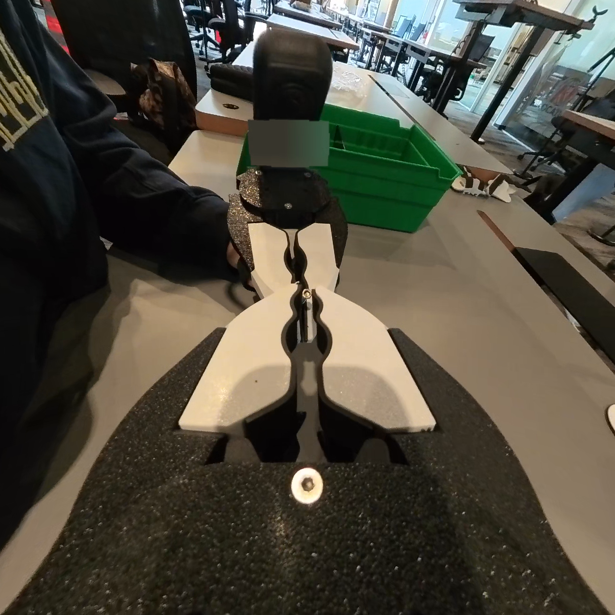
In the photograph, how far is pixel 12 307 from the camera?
0.15 meters

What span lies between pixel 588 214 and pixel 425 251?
11.819ft

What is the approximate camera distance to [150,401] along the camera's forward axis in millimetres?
68

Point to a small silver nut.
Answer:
(306, 293)

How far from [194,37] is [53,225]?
521.4 centimetres

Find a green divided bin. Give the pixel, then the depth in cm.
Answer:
[382, 186], 35.0 cm

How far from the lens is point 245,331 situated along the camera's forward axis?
0.09 metres

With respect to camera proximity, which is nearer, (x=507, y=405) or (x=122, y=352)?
(x=122, y=352)

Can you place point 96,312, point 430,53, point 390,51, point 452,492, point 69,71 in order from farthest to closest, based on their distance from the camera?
point 390,51 > point 430,53 > point 69,71 > point 96,312 > point 452,492

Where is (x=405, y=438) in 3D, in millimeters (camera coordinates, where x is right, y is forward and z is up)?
(23, 60, -31)

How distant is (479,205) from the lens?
1.792 ft

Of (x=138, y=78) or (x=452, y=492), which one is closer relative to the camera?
(x=452, y=492)

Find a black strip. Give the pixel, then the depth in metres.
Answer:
(572, 299), 0.385 metres

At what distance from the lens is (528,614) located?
0.116ft

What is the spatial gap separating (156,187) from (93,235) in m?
0.07

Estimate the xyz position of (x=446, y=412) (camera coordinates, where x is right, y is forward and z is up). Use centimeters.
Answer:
(3.5, 6.6, -2.7)

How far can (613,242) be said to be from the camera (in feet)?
7.27

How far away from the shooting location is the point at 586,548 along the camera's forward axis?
184 millimetres

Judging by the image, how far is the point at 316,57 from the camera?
140 mm

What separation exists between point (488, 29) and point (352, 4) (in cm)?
244.1
